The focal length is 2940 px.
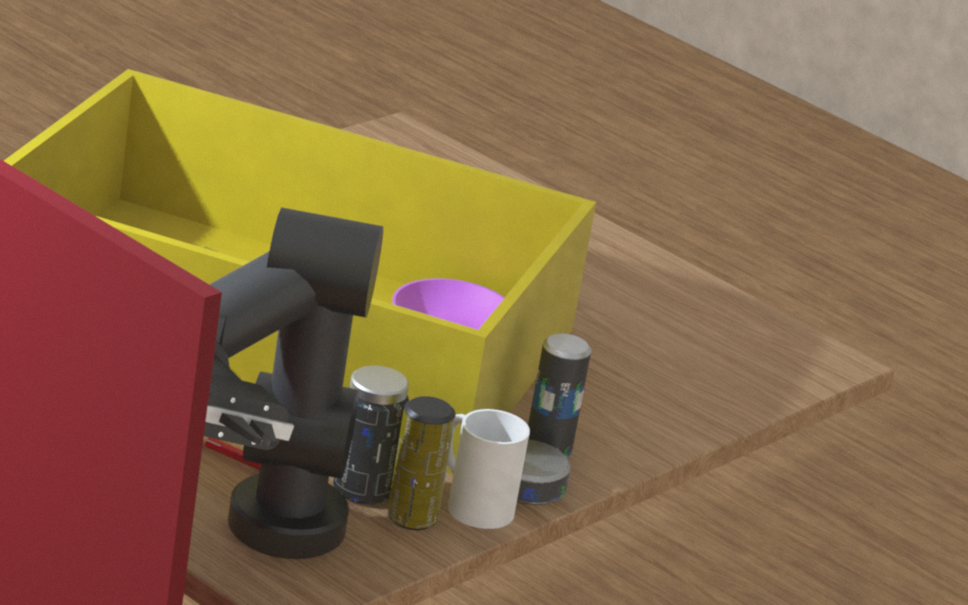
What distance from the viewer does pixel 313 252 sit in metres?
2.815

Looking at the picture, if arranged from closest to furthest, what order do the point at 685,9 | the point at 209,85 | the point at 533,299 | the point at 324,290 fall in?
the point at 324,290
the point at 533,299
the point at 209,85
the point at 685,9

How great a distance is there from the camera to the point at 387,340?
3115 millimetres

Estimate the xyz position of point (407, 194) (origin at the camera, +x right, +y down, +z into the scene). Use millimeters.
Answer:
(-90, -128, 3483)

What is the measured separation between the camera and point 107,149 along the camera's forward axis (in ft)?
11.586

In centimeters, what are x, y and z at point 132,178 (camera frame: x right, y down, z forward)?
(-43.0, -15.1, 359.9)

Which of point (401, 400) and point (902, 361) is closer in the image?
point (401, 400)

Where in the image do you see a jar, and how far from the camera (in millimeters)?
(374, 435), 3026 millimeters

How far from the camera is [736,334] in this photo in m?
3.553

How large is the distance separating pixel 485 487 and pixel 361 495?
0.130 meters

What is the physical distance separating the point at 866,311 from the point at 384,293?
2.315 metres

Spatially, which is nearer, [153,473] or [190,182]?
[153,473]

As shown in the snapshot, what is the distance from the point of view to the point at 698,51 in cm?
673.3

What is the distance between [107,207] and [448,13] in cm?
319.2

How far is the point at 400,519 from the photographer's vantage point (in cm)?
303.2

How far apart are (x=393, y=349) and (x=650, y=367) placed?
0.437m

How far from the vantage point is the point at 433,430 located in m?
2.981

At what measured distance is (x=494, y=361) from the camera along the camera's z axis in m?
3.149
